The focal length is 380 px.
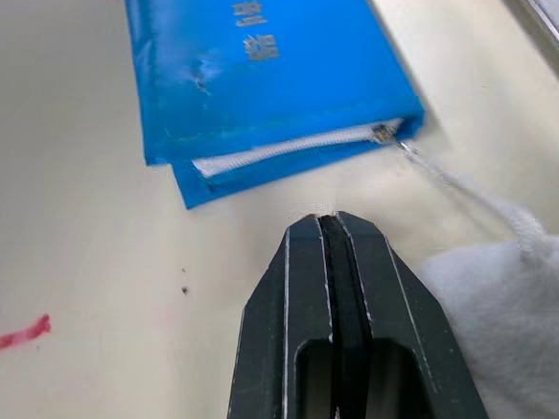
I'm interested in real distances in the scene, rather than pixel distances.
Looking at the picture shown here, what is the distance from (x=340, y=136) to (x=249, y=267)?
48 millimetres

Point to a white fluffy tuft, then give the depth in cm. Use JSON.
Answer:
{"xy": [504, 299], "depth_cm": 7.8}

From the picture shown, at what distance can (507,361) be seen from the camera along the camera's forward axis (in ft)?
0.23

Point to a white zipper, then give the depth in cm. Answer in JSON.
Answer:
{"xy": [290, 148], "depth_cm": 10.6}

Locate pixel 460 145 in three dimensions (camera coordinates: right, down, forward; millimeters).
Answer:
(61, -22, 124)

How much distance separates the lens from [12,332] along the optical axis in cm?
11.4

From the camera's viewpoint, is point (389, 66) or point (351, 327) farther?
point (389, 66)

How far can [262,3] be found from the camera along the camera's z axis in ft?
0.39

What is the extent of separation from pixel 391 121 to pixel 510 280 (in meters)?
0.05

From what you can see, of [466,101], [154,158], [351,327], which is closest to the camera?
[351,327]

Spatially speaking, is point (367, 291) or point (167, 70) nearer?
point (367, 291)

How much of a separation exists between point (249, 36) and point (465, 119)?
0.256 ft

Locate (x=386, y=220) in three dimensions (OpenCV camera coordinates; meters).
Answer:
(0.034, 0.003, 0.117)

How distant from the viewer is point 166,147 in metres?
0.10

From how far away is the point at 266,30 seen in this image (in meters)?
0.12

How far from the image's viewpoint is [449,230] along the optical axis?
11.0cm

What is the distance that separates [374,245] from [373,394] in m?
0.03

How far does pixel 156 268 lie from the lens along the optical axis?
11.7 cm

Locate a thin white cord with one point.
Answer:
(477, 194)

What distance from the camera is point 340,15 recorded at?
0.12 m
